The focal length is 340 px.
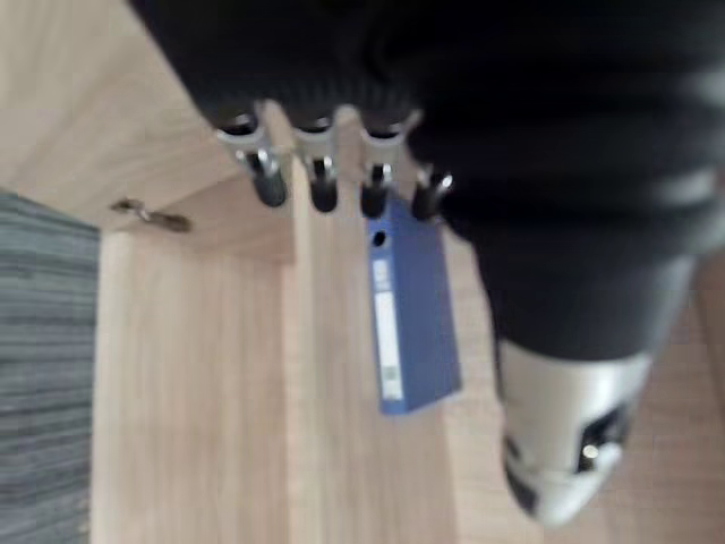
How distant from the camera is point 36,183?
43.6 cm

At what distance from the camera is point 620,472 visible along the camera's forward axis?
47.4cm

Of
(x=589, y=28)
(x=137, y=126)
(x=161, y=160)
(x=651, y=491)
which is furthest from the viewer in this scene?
(x=651, y=491)

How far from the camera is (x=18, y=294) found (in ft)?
1.62

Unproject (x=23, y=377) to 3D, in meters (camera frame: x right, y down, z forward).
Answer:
(-0.497, 0.141, 0.485)

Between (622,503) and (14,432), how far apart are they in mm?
848

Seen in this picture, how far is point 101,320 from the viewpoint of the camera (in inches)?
22.21

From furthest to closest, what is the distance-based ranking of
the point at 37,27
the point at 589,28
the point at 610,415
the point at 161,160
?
the point at 161,160
the point at 37,27
the point at 610,415
the point at 589,28

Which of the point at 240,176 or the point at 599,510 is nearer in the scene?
the point at 240,176

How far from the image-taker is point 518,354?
66 millimetres

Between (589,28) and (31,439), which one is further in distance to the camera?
(31,439)

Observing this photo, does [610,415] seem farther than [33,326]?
No

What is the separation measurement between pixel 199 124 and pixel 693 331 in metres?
0.64

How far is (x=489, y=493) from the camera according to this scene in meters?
0.55

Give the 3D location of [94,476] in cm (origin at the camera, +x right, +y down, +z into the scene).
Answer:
(-42.8, 30.5, 52.6)

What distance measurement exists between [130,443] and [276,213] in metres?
0.42

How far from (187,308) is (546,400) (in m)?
0.67

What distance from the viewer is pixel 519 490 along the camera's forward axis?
0.10m

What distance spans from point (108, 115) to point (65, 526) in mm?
584

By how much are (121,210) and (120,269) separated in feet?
0.39

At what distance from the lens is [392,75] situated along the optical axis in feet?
0.17

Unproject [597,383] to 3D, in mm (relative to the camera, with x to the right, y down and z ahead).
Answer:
(40, 18, 61)

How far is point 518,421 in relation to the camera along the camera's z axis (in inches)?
3.02
